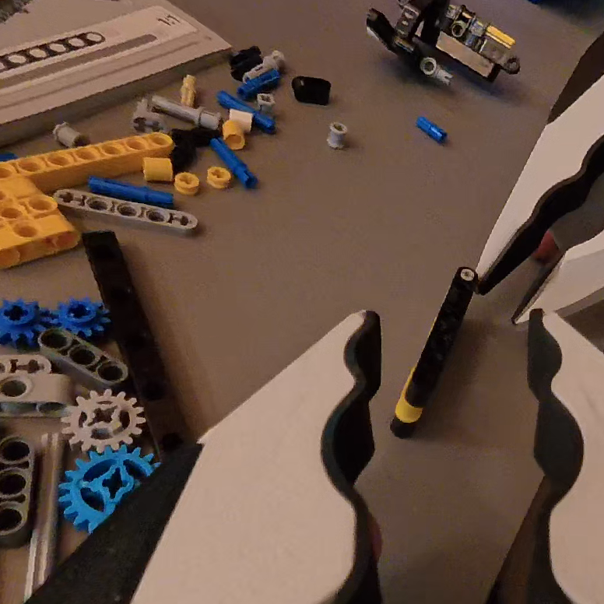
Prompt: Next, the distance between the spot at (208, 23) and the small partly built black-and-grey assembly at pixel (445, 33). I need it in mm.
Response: 112 mm

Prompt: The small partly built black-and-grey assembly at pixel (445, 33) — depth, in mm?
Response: 326 mm

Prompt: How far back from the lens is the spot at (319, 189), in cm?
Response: 24.9 cm

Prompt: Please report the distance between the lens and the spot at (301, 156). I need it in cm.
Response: 26.1 cm

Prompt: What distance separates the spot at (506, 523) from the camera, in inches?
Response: 6.5 in

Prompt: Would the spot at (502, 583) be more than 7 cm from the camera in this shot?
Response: yes

